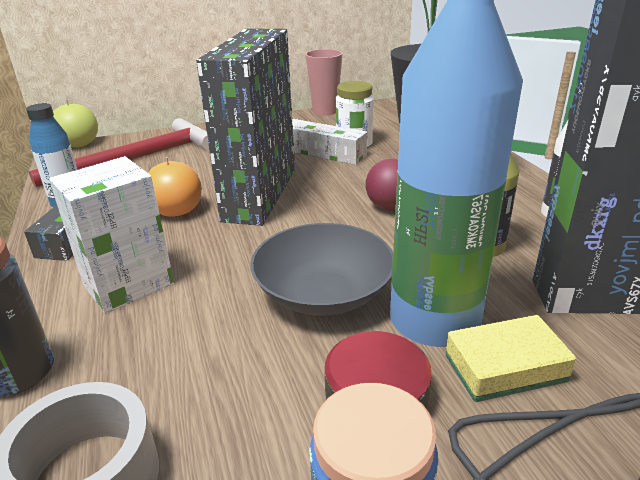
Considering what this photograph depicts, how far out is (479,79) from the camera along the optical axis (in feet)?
1.21

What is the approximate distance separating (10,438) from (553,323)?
0.46 metres

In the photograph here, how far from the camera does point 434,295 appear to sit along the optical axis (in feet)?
1.52

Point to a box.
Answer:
[329,142]

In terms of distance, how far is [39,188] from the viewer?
79.8cm

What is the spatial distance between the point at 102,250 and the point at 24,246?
8.33 inches

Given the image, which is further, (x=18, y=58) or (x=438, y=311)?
(x=18, y=58)

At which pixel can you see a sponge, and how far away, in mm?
(508, 358), 438 mm

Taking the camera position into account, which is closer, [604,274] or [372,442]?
[372,442]

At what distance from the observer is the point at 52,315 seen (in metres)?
0.55

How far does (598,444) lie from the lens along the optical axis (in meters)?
0.40

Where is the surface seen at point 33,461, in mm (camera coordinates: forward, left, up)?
(384, 204, -158)

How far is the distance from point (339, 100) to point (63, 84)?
1.682ft

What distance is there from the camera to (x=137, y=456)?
13.92 inches

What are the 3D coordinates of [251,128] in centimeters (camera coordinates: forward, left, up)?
(61.8, 7.8, 12.8)

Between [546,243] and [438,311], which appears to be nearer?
[438,311]

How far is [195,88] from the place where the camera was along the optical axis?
105.1 cm

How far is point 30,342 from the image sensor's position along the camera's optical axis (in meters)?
0.45

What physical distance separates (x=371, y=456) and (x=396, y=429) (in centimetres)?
2.2
